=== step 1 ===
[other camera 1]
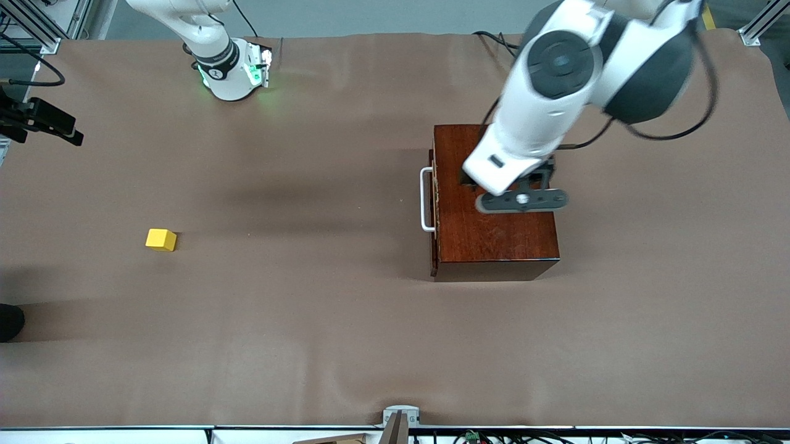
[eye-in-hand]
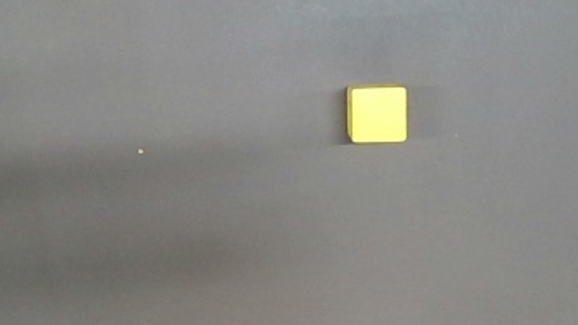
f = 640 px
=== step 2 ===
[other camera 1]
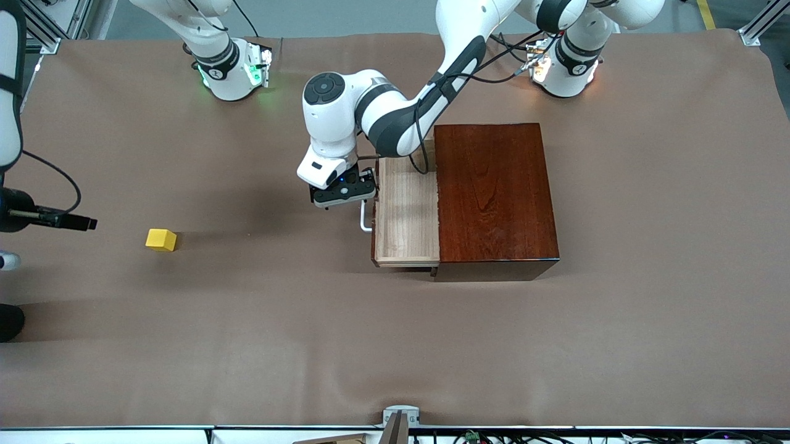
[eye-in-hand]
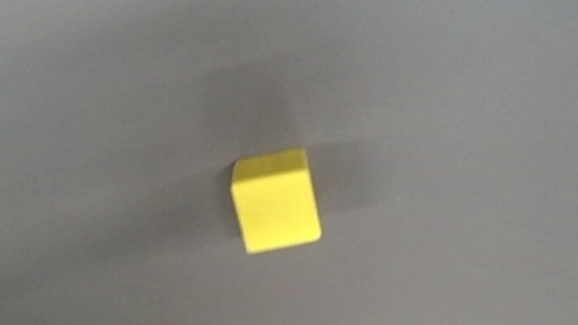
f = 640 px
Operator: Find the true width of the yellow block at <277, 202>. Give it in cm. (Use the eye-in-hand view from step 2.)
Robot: I'd say 5.2 centimeters.
